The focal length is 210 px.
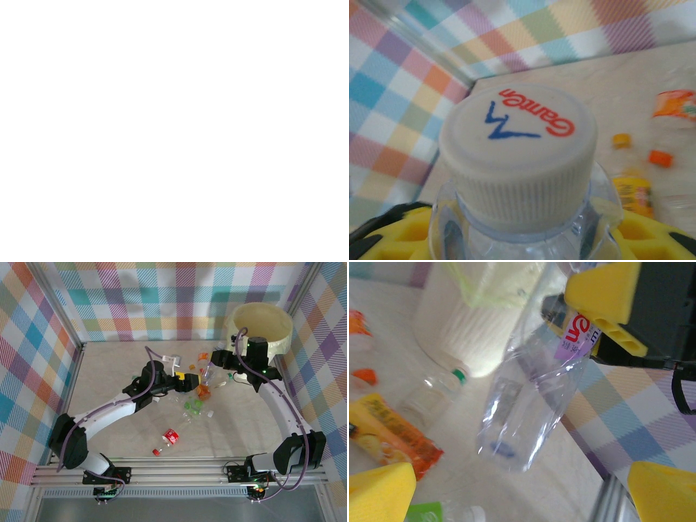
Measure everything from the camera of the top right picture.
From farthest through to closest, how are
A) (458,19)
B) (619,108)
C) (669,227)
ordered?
(458,19) > (619,108) > (669,227)

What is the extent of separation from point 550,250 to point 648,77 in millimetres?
443

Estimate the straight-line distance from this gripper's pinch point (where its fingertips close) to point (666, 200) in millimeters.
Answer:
306

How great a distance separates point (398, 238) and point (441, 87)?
2.784 ft

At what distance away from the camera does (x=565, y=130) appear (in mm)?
65

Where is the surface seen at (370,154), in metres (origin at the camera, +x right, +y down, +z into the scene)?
(-0.481, 0.075, 0.682)

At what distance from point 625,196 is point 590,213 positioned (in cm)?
25.2

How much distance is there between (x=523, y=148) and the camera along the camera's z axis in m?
0.06

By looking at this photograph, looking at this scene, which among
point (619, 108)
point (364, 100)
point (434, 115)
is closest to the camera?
point (619, 108)

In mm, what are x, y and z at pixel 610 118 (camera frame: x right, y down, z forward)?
(179, -24, 422)

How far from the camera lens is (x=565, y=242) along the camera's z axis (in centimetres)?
6.9

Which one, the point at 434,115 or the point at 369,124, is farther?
the point at 434,115

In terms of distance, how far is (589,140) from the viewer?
6.2 centimetres

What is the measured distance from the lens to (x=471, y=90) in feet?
3.06

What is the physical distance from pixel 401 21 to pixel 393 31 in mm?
44

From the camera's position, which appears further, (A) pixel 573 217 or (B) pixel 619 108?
(B) pixel 619 108

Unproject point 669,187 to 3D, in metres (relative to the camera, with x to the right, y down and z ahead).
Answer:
(0.220, 0.083, 0.311)

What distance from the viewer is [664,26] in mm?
399

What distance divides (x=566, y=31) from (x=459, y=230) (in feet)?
1.70

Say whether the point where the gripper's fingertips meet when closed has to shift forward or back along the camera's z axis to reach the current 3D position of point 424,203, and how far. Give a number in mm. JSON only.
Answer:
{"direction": "forward", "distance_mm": 141}

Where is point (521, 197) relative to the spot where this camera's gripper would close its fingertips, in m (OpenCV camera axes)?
(-0.001, -0.017, -0.036)

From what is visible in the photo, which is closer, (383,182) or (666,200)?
(666,200)

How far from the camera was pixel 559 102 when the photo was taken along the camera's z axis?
0.244 ft

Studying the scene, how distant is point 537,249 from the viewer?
6.8 centimetres

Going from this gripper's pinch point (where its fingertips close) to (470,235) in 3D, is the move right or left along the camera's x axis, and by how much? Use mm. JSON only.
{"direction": "left", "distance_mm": 18}

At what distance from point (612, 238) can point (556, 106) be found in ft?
0.14

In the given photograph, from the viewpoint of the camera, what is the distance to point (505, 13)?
0.52 meters
